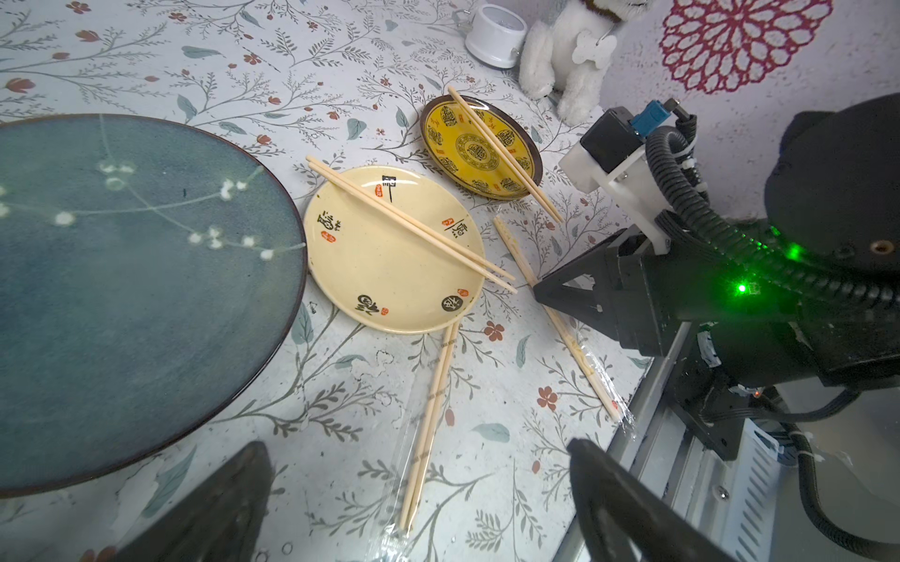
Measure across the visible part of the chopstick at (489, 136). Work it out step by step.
Real size ≈ 19.5 cm
Opposite edges: (448, 87), (562, 222)
Apparent size = sqrt((562 - 448)^2 + (222 - 87)^2) = 177 px
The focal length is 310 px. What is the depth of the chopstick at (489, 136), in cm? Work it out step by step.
Distance = focal length * real size / apparent size = 310 * 19.5 / 177 = 34.2 cm
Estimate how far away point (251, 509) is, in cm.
8.4
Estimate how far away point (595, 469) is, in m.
0.080
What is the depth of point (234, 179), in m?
0.226
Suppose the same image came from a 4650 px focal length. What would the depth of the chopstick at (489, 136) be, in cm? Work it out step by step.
Distance = focal length * real size / apparent size = 4650 * 19.5 / 177 = 512.3 cm
